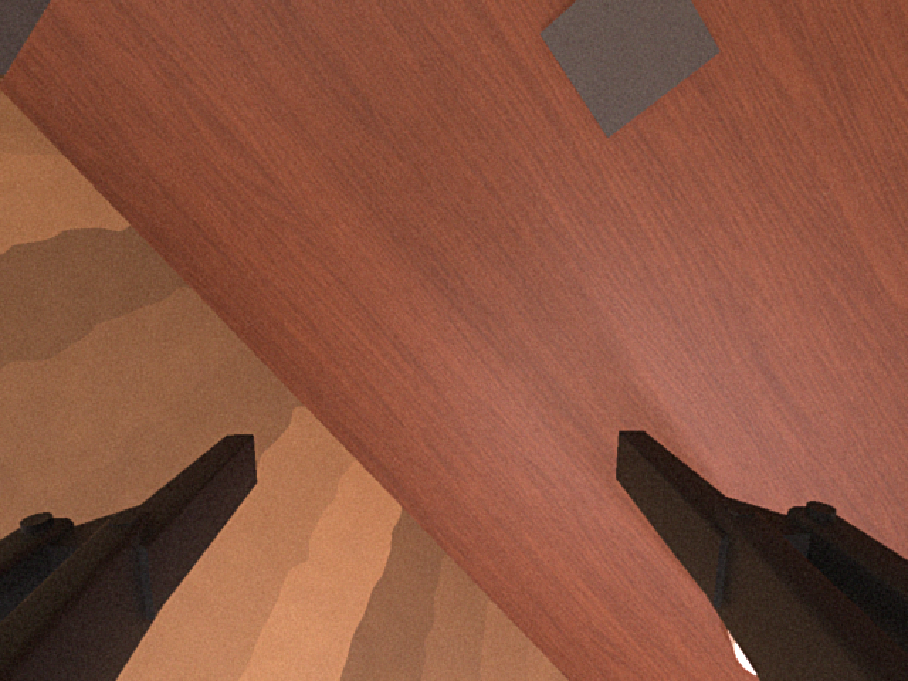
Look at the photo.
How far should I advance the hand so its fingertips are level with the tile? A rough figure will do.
The forward offset of the tile from the gripper's fingertips along the gripper's pointing direction is 18 centimetres.
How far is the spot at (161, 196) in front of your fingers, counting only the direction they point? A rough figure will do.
The forward offset of the spot at (161, 196) from the gripper's fingertips along the gripper's pointing direction is 25 centimetres.
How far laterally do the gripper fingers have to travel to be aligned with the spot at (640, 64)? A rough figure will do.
To line the gripper up with the spot at (640, 64), it needs to move 12 centimetres right.
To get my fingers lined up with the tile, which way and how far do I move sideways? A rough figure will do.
The left/right gap between the gripper fingers and the tile measures 11 centimetres right.
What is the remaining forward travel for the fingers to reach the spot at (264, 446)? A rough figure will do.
Measured along the approach axis, the fingertips are short of the spot at (264, 446) by 21 centimetres.
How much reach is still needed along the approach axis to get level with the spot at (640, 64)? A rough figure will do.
Only counting the approach direction, the spot at (640, 64) is forward of the fingertip plane by 18 centimetres.
